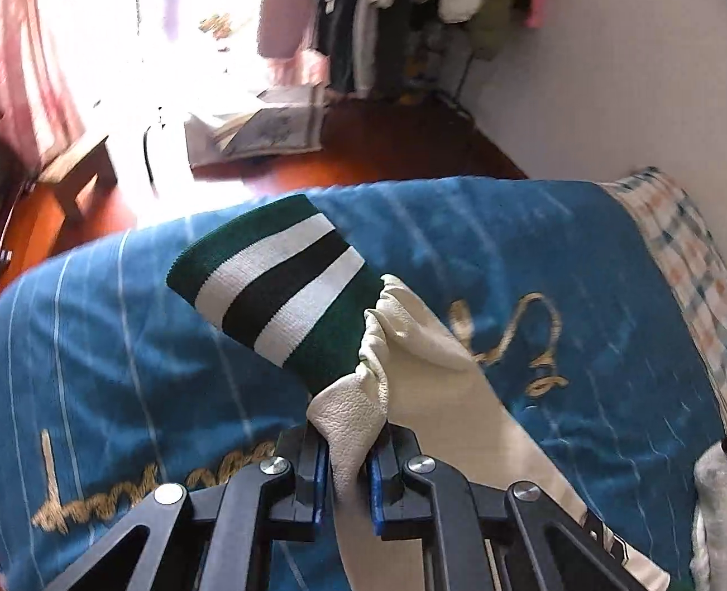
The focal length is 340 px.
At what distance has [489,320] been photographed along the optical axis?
0.949 feet

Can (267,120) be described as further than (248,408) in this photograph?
Yes

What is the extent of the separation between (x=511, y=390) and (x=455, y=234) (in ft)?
0.510

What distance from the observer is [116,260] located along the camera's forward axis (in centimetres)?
24.3

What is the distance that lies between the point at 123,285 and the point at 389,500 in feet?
0.870

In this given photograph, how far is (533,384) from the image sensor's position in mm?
269

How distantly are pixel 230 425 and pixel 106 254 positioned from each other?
195 mm

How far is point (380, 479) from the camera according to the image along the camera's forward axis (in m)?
0.073

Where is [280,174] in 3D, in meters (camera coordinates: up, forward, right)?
(0.383, 1.015, -0.257)

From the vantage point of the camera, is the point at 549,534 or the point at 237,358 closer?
the point at 549,534

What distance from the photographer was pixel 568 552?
0.045 meters

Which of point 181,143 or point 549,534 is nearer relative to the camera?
point 549,534

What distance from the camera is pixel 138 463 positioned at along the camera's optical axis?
6.70 inches

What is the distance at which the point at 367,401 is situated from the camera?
0.291 ft

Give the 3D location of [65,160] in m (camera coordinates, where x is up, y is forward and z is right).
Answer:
(0.395, 0.634, -0.826)

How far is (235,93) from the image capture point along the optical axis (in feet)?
3.092

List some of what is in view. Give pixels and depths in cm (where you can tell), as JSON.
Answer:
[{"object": "wooden stool", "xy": [79, 174], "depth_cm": 67.0}, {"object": "plaid sheet", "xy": [698, 274]}, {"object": "blue blanket", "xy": [118, 352], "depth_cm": 20.2}]

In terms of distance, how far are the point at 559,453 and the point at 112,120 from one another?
5.503ft
